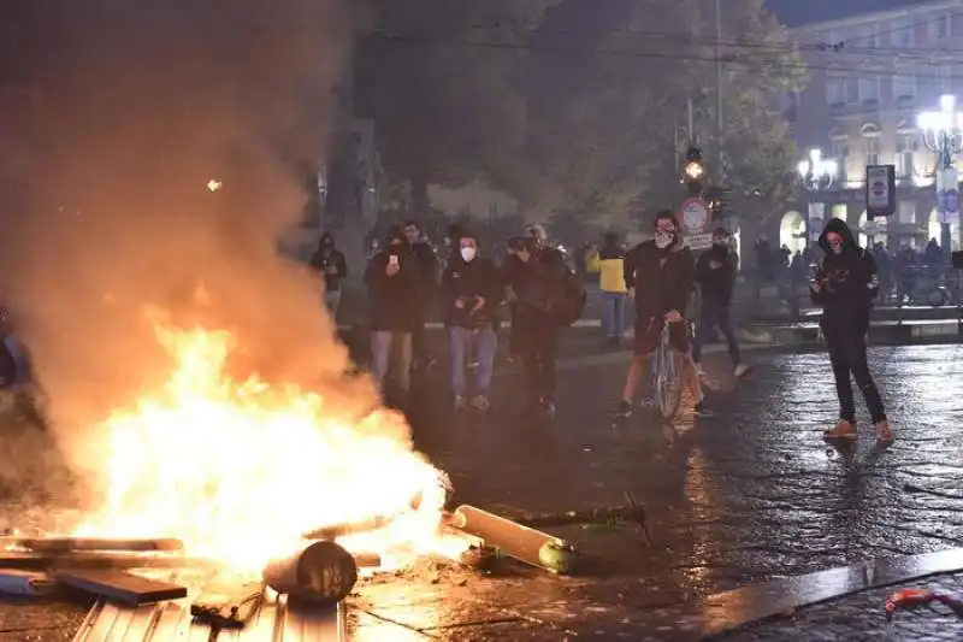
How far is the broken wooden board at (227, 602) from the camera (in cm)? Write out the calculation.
Opposite edges: (190, 605), (259, 605)
Physical span ≈ 28.1 cm
Span in pixels = 259 - 190 = 69 px
Focal length ≈ 1400 px
Distance from the camera = focal length × physical span / span in pixels = 1400 × 28.1 / 69 = 570.1 cm
